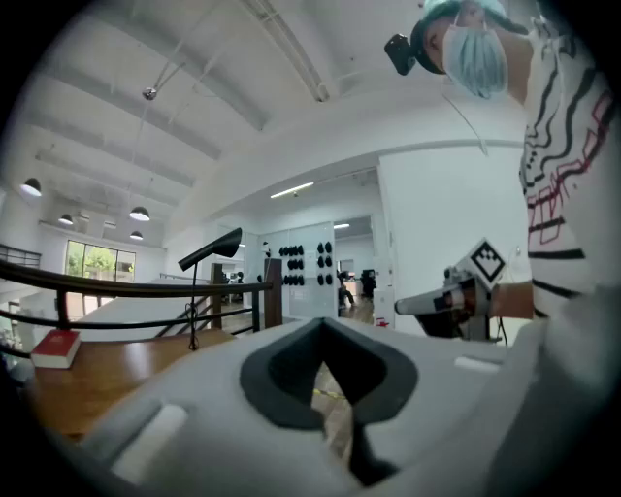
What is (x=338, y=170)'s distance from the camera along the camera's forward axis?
147.7 cm

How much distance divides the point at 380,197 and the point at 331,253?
5.778ft

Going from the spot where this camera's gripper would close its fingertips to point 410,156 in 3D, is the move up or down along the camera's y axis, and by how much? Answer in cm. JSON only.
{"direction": "up", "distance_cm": 86.6}

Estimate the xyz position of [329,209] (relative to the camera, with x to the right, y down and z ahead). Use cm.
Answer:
(33.0, -90.5, 360.5)

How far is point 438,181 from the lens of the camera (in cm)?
96.1

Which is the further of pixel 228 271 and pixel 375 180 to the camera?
pixel 228 271

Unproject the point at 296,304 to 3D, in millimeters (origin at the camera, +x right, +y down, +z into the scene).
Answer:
(-507, 1517, 3565)

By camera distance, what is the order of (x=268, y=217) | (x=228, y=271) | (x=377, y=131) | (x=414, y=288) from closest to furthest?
(x=414, y=288) → (x=377, y=131) → (x=268, y=217) → (x=228, y=271)

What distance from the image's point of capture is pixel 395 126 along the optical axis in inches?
43.96

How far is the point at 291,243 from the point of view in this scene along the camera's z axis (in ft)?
12.882

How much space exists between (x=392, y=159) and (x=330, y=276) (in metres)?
2.722

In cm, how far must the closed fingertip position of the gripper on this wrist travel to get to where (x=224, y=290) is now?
118.3

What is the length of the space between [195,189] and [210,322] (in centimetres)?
357.3

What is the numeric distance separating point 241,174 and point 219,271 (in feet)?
5.583

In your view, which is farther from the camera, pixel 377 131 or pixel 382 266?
pixel 382 266

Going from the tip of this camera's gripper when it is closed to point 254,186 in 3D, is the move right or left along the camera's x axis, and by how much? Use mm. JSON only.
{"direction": "left", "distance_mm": 867}

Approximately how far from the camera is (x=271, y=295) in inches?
60.73

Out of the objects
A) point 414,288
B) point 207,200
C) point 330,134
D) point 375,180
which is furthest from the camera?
point 375,180

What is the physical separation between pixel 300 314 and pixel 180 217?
465.5cm

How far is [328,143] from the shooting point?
1.429m

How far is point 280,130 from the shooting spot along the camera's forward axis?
1.913 m

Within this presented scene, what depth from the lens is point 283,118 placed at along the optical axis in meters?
1.988

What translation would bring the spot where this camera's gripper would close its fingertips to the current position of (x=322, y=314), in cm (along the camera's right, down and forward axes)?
(14.3, 161.4, 317.4)

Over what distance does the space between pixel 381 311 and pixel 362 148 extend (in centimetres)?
211.4

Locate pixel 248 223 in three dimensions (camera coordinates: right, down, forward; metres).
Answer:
(-2.083, -0.662, 4.260)

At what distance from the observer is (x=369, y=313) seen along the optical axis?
3.777 m

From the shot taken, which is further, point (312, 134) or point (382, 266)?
point (382, 266)
